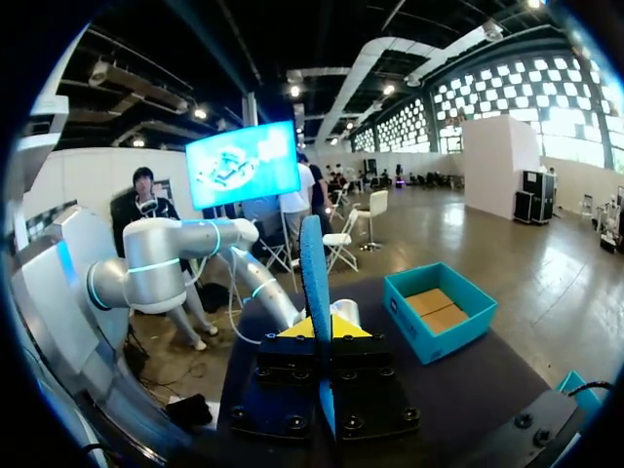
How far does the point at (471,200) lie from the point of view of this shot in centimetres? Roughly is fine. 483 centimetres
What's the depth to the point at (177,181) in centimetres? Roughly is fine. 318 centimetres
Distance between the point at (357,231) and the point at (412,85) please
Measure in centimetres. Roughly is fine. 523 centimetres
